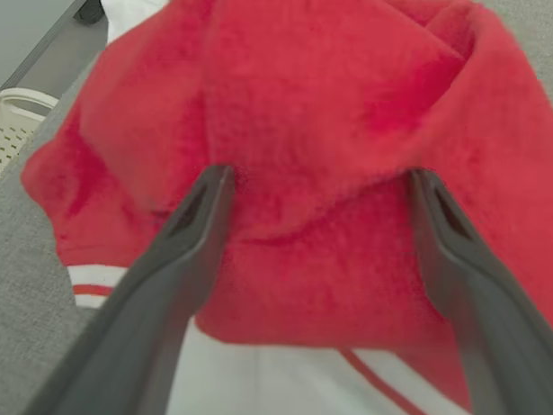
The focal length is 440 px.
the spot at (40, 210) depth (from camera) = 196 mm.
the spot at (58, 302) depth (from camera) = 176 mm.
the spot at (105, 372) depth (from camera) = 65 mm.
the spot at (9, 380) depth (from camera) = 165 mm.
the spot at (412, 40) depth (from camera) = 116 mm.
